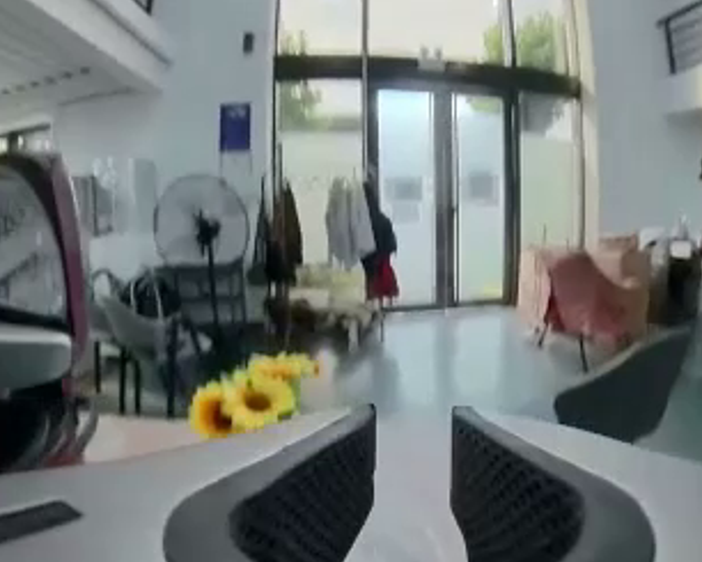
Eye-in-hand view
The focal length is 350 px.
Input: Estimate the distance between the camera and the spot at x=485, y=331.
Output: approx. 3.06 metres
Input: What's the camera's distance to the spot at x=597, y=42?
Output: approx. 2.79 metres
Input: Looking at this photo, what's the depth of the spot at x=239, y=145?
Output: approx. 3.05 metres
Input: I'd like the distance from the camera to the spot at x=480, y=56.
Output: approx. 3.13 metres
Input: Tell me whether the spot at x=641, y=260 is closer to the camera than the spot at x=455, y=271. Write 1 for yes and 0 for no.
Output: 1
